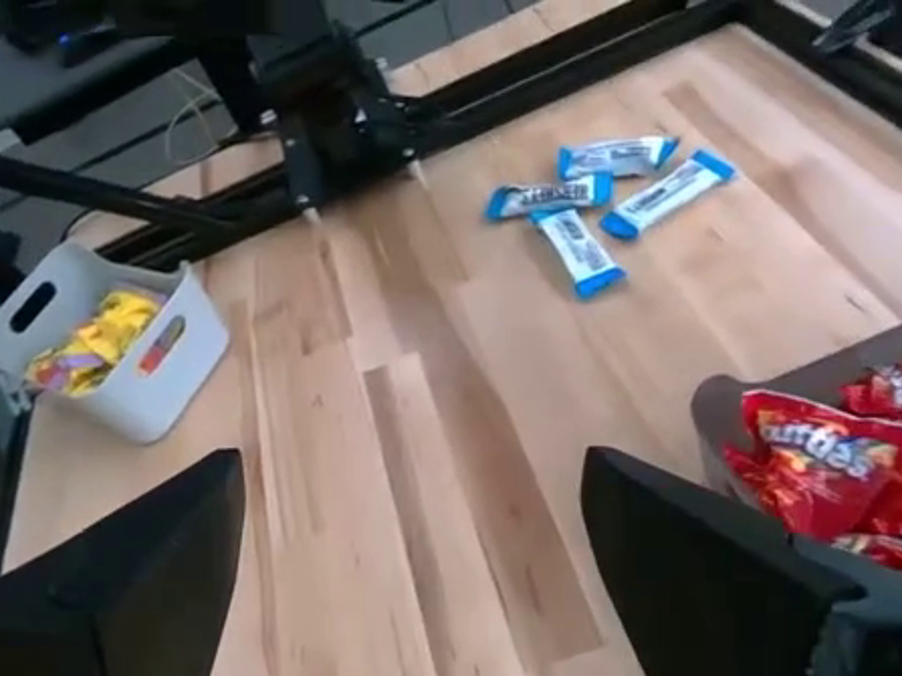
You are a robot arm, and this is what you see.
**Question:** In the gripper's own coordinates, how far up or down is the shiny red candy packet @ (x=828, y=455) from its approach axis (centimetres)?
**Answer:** down 8.1

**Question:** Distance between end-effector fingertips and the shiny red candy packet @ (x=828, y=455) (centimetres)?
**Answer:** 25.9

